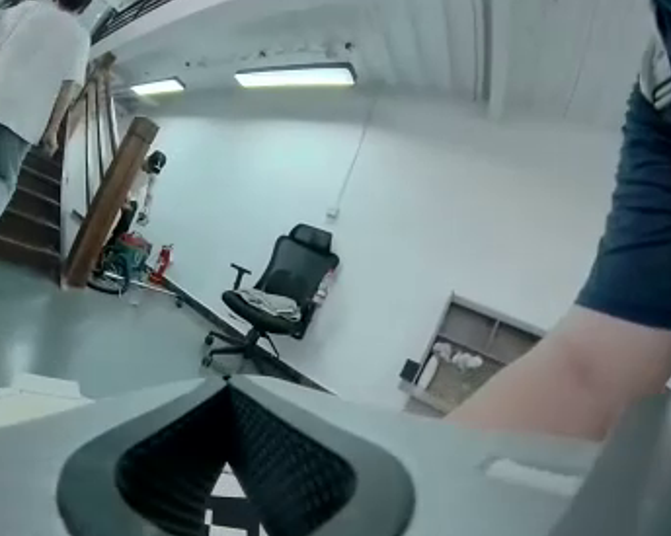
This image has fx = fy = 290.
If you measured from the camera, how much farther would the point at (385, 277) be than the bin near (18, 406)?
about 199cm
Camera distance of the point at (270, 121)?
about 284cm
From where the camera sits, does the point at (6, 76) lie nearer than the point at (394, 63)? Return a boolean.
true
